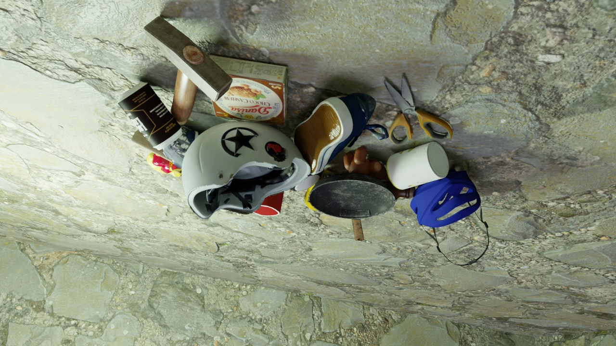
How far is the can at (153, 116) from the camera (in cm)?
89.7
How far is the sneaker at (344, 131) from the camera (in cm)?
89.8
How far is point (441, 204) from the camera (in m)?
0.94
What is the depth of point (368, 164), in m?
1.00
